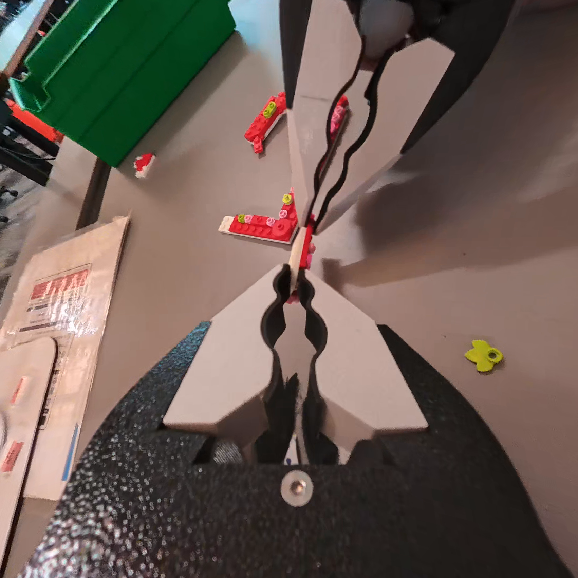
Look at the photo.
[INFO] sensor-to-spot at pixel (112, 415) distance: 0.07 m
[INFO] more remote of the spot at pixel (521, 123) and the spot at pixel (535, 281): The spot at pixel (521, 123)
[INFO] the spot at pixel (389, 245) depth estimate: 0.18 m
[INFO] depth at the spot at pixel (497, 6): 0.11 m
